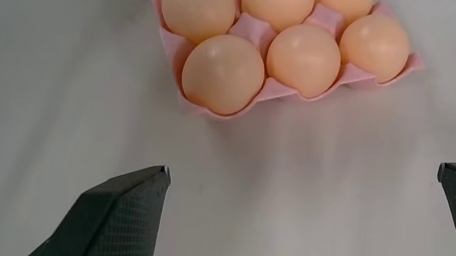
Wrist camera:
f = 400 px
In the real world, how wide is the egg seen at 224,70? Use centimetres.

3.6

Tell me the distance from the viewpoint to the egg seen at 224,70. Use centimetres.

18.1

